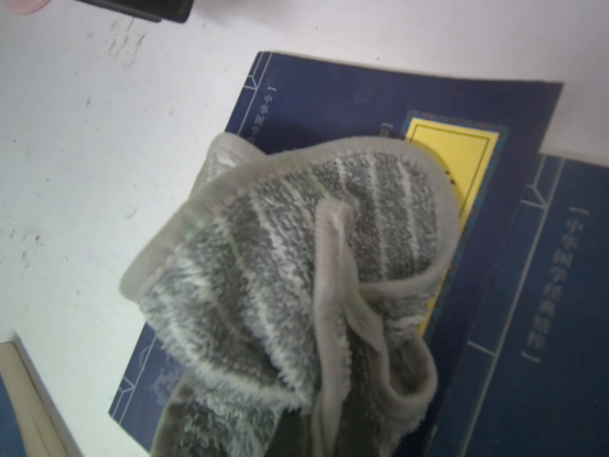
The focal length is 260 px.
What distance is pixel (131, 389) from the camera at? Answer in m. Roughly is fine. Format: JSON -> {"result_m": 0.14}
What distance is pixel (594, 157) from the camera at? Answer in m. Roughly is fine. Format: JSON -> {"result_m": 0.08}
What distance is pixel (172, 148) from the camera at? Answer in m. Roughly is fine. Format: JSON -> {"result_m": 0.16}
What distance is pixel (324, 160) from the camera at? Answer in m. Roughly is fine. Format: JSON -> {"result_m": 0.09}
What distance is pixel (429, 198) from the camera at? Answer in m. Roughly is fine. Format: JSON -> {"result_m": 0.09}
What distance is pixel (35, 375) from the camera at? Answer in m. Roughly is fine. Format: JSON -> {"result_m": 0.17}
